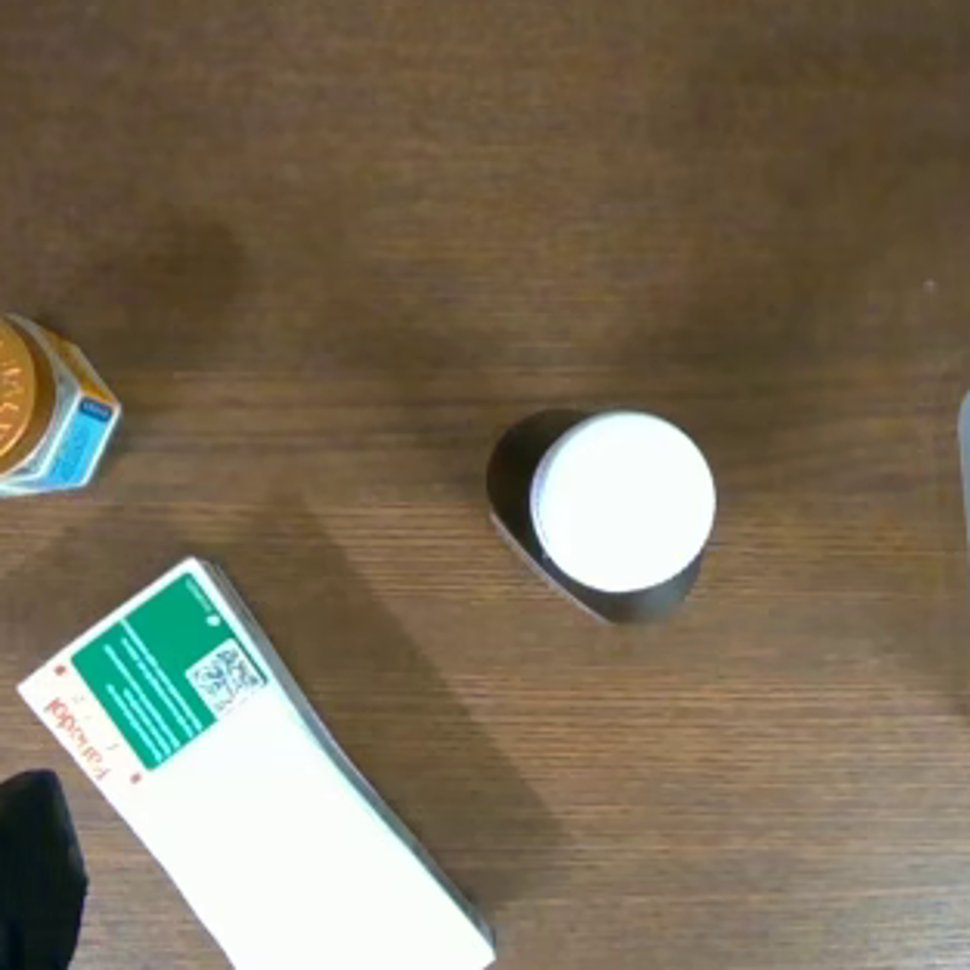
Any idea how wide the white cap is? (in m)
Around 0.030 m
